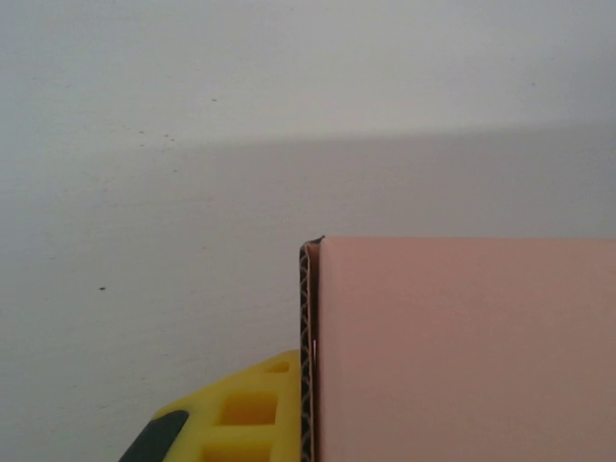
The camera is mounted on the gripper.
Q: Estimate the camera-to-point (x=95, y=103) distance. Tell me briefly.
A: From where the picture was taken, point (x=95, y=103) is about 15 cm away.
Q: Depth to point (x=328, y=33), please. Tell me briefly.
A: Along the camera's viewing axis, point (x=328, y=33) is 19 cm out.
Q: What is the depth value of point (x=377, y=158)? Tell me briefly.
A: In this image, the depth of point (x=377, y=158) is roughly 18 cm.
